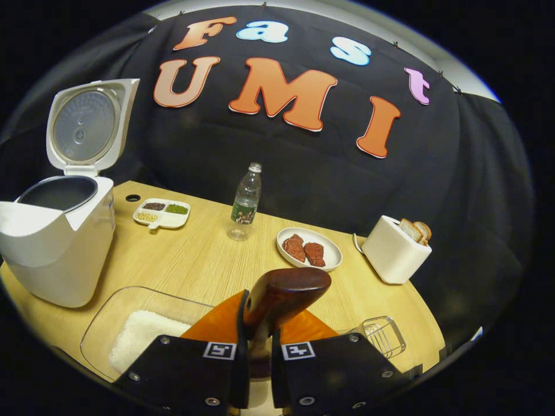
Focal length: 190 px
Quick one: depth of the wooden table at (210,260)?
374 mm.
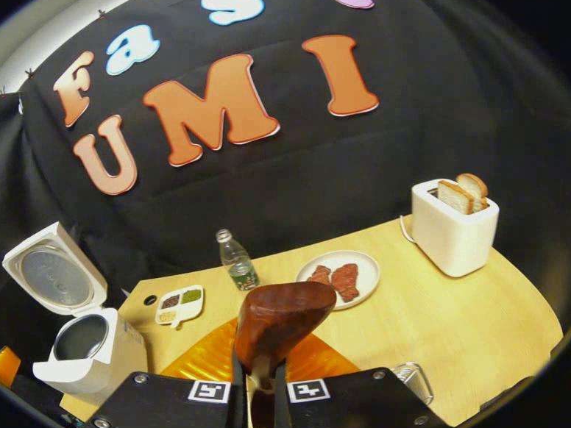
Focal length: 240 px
Quick one: depth of the white toaster at (452,234)?
360 mm.
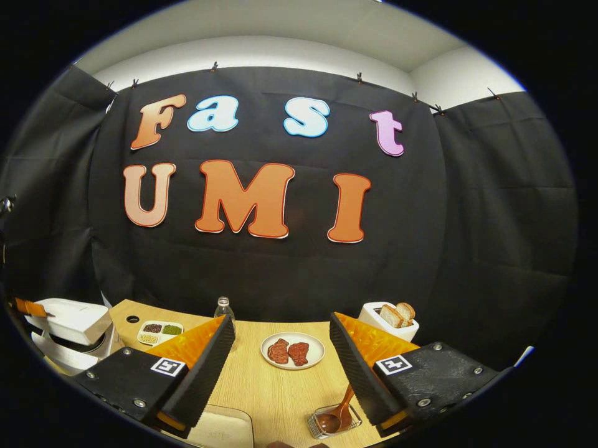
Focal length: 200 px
Quick one: depth of the spot at pixel (284,111)?
703 mm.
